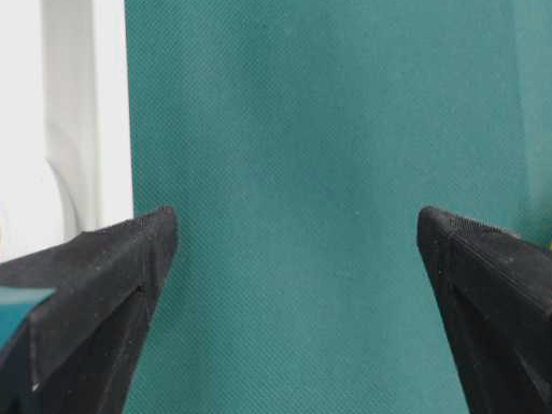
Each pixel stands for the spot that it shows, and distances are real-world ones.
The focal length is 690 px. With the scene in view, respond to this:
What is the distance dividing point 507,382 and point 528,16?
16.3 centimetres

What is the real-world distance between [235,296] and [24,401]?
14.7 centimetres

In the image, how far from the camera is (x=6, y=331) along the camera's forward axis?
9.2 cm

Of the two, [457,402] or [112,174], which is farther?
[457,402]

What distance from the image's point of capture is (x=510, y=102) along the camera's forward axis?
0.243m

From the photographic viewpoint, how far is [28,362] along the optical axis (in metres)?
0.094

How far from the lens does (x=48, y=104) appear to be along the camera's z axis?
24.6 cm

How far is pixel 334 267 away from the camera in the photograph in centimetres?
24.0

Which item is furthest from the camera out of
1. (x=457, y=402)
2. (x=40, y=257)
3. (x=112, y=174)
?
(x=457, y=402)

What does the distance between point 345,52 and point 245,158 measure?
0.053m

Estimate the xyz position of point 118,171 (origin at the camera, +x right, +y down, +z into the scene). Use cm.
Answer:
(-4.7, -1.1, 20.5)

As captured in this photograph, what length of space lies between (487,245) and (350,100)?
126 mm

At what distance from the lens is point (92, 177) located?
0.242 metres

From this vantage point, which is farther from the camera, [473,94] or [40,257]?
[473,94]

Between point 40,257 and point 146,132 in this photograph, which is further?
point 146,132

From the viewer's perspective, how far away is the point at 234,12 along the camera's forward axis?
24.8 cm

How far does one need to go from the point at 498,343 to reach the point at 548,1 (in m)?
0.161

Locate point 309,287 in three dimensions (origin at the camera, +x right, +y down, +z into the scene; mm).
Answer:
(12, 28, 239)

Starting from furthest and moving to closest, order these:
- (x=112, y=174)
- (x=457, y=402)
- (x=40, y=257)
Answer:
(x=457, y=402) > (x=112, y=174) > (x=40, y=257)

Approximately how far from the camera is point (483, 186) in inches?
9.48

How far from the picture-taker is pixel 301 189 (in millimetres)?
242

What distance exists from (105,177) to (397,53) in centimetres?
11.3

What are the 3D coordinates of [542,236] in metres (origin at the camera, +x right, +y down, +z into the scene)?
(0.093, 0.010, 0.239)
